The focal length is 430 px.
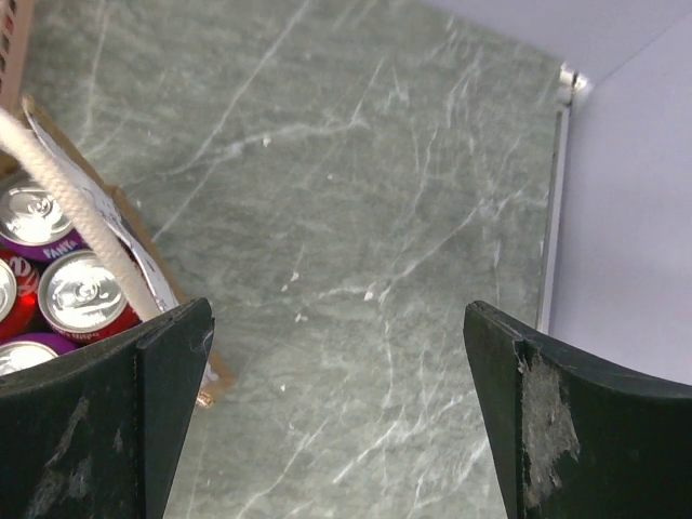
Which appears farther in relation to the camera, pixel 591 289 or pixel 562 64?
pixel 562 64

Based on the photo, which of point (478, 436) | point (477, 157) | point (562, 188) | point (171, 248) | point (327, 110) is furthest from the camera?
point (562, 188)

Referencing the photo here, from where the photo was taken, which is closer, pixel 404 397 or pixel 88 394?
pixel 88 394

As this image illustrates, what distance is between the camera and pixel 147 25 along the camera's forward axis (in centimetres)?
44.6

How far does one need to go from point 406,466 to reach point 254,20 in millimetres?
503

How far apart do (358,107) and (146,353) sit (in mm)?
435

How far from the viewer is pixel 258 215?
0.430m

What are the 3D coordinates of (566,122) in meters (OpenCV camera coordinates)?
(0.287, -0.181, 0.573)

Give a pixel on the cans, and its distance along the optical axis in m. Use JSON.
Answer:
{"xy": [78, 287], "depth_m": 0.274}

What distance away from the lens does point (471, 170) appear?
0.502 metres

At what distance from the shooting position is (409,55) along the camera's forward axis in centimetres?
51.7

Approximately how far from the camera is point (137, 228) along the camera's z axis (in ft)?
1.292

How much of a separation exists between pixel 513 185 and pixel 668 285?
7.61 inches

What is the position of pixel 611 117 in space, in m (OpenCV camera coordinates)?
(0.325, -0.176, 0.532)

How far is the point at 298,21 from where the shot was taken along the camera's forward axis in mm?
491

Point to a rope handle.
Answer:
[68,198]

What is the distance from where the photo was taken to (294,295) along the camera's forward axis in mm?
421

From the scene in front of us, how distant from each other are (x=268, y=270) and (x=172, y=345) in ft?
1.013

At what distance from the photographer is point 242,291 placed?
1.345ft
